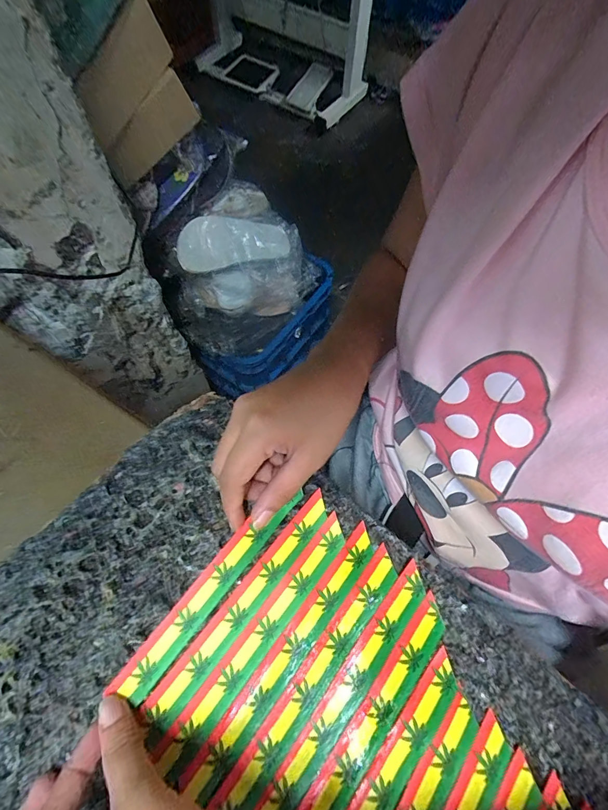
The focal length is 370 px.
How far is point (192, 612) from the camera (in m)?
0.234
